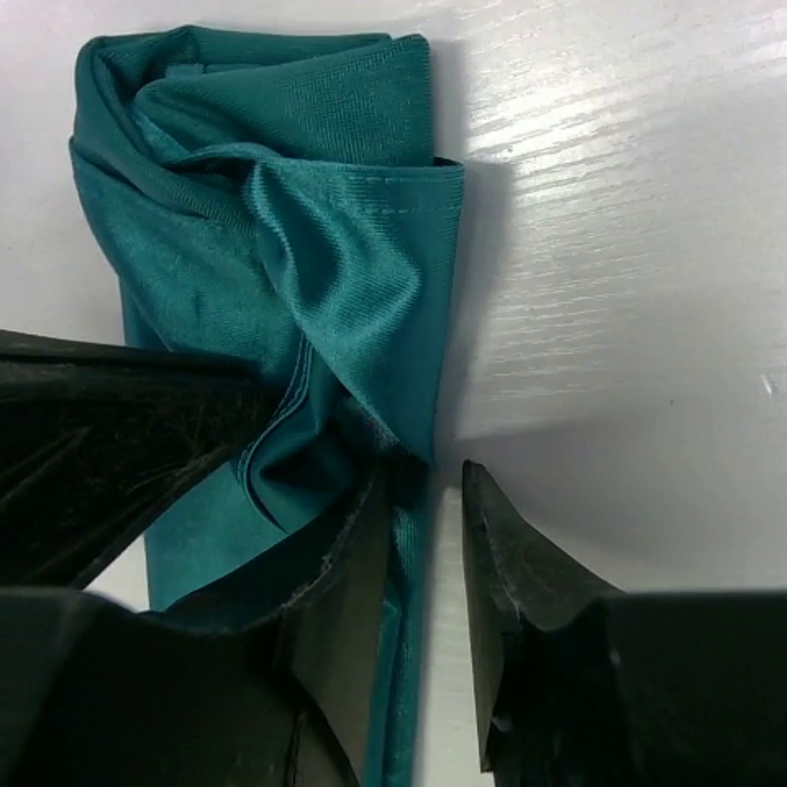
Question: how far in front of the tool tip is the cloth at (268,195), along the approach
Answer: Close to 2.5 cm.

Question: sideways offset the cloth at (268,195) vs gripper
Answer: About 2.8 cm to the left, I think.

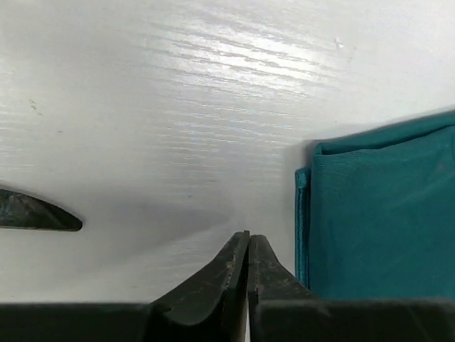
Question: how far in front of the tool tip is the cloth at (431,206), along the approach
Answer: Close to 5.8 cm.

Question: sideways offset the cloth at (431,206) vs gripper
Answer: About 11.2 cm to the right, I think.

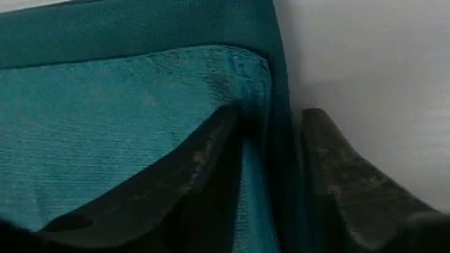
Question: how far in front of the tool tip is the cloth at (14,115), along the approach
Answer: Close to 0.8 cm.

Question: sideways offset the cloth at (14,115) vs gripper
Answer: About 7.7 cm to the left, I think.

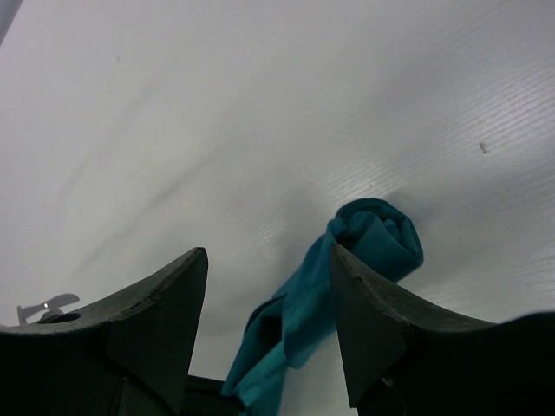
Question: sideways offset the cloth at (290,324) vs gripper
Answer: About 1.0 cm to the right, I think.

